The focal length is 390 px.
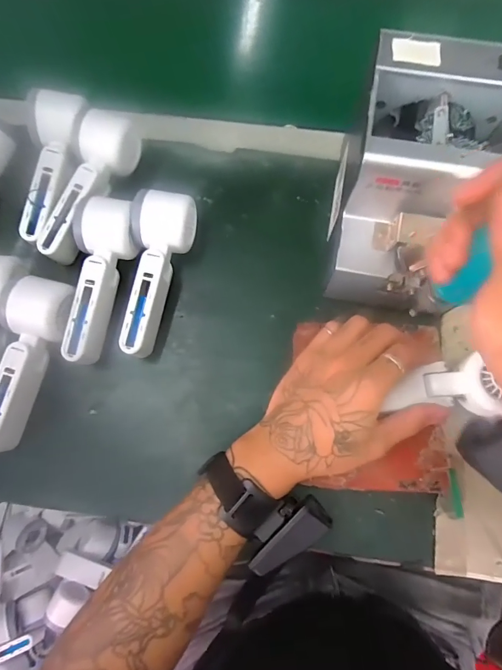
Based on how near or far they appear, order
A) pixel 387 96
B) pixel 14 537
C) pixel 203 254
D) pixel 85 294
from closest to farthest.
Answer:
pixel 387 96 < pixel 85 294 < pixel 203 254 < pixel 14 537

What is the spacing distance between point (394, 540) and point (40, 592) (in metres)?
0.661

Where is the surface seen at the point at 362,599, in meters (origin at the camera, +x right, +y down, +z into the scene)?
(0.129, 0.305, 0.448)

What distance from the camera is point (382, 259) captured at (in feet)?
1.081

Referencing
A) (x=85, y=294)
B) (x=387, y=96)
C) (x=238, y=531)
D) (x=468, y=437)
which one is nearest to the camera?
(x=468, y=437)

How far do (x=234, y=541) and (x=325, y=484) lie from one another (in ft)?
0.288

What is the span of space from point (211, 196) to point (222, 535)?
0.335 m

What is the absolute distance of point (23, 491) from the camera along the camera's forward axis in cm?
36.6

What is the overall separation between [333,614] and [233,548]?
243 millimetres

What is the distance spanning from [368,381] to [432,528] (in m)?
0.176

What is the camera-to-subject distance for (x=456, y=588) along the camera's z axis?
1.474ft

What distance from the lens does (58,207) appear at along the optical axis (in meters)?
0.387

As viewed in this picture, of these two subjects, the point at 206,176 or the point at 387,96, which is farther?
the point at 206,176

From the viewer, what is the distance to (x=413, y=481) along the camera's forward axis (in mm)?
325

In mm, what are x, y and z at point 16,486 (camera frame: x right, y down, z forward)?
(-220, 143, 366)

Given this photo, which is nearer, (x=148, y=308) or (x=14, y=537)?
(x=148, y=308)

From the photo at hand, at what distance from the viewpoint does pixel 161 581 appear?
0.277m

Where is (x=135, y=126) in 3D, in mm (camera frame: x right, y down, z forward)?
(-126, -227, 424)

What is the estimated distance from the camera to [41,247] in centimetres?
37.9

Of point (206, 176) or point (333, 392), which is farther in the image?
point (206, 176)

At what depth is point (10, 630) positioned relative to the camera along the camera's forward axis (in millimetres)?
640

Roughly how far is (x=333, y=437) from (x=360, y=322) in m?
0.098

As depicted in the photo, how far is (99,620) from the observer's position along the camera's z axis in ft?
0.896
